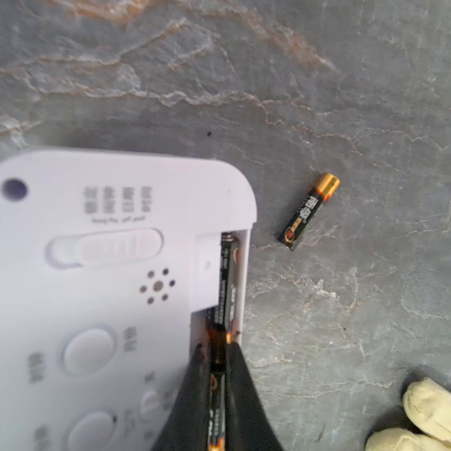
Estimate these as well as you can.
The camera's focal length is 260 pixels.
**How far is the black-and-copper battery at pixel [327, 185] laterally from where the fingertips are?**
Seen from the wrist camera, the black-and-copper battery at pixel [327, 185] is offset from the fingertips by 0.058 meters right.

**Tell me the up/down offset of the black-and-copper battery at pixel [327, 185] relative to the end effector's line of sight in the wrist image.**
Relative to where the jaws point in the wrist view, the black-and-copper battery at pixel [327, 185] is 0.038 meters up.

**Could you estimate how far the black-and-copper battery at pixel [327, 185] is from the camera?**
Relative to the camera, the black-and-copper battery at pixel [327, 185] sits at a depth of 0.137 meters.

